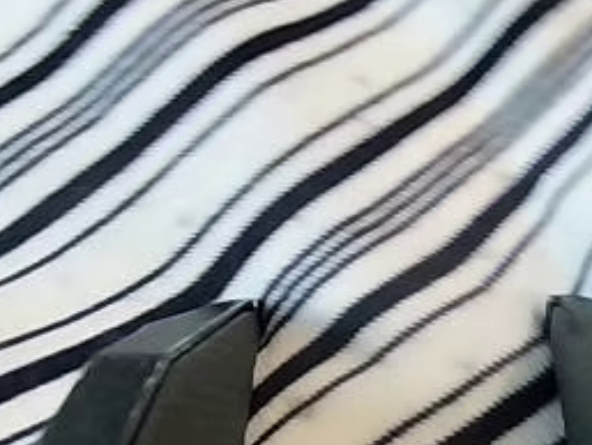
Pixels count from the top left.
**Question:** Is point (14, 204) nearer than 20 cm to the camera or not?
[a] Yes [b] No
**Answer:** [a]

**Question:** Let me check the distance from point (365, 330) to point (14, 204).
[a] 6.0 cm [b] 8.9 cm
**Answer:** [a]

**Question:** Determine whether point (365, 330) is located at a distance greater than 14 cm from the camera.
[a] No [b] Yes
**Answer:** [a]

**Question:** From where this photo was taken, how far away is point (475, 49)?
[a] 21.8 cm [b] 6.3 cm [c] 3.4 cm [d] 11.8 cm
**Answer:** [d]

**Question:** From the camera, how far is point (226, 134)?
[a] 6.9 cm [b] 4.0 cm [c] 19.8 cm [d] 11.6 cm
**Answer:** [d]

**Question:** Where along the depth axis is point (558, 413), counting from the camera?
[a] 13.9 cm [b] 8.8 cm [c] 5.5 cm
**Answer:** [b]

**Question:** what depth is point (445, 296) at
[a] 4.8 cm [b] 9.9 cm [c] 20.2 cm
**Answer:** [b]

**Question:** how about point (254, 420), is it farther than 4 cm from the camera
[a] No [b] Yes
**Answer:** [b]

